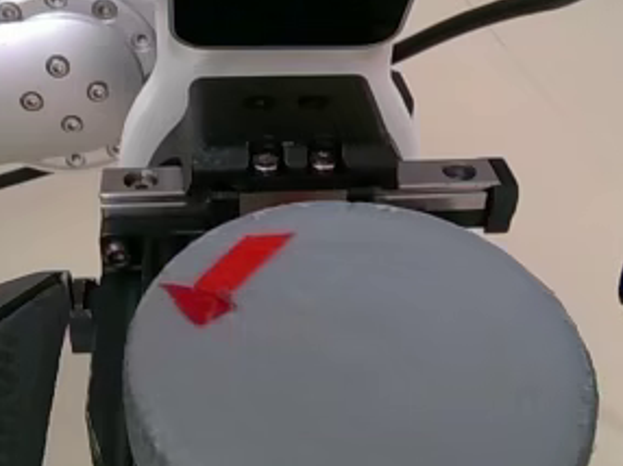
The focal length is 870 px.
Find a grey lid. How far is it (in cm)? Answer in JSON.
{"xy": [369, 438], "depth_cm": 7.4}
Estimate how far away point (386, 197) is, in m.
0.151
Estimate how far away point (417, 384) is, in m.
0.079
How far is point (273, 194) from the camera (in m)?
0.147
